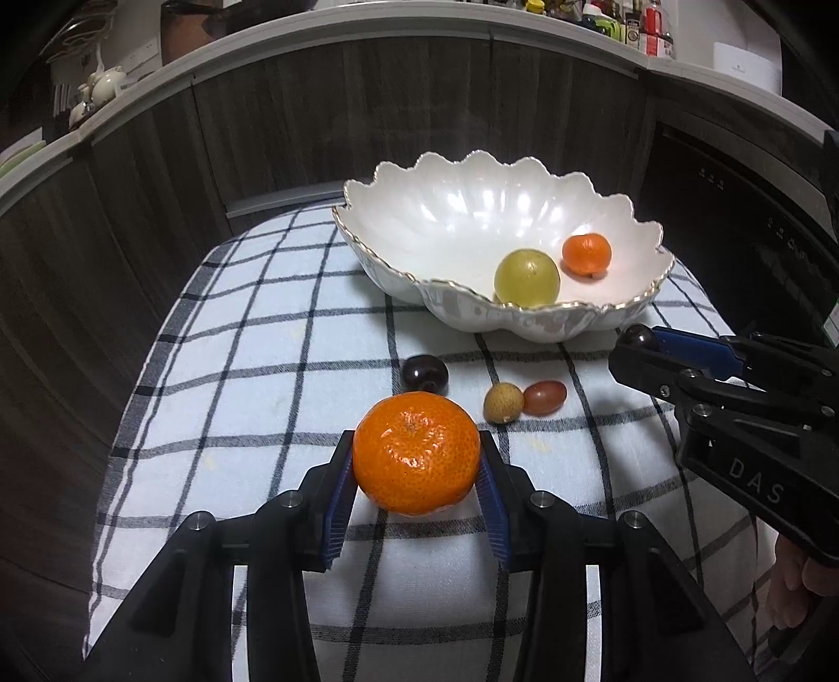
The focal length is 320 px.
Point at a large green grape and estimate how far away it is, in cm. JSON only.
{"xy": [525, 275], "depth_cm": 20.0}
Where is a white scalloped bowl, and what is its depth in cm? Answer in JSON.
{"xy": [429, 231], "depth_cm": 30.9}
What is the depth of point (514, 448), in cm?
16.6
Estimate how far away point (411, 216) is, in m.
0.308
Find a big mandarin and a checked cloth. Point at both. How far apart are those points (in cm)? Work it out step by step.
Big mandarin: pixel (415, 444), depth ≈ 9.6 cm
Checked cloth: pixel (278, 344), depth ≈ 21.9 cm
Offset across the image ≈ 10.6 cm
Depth offset = 21.9 - 9.6 = 12.3 cm
Distance = √(offset across the image² + depth offset²) = √(10.6² + 12.3²) = 16.2 cm
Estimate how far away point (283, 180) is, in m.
0.564
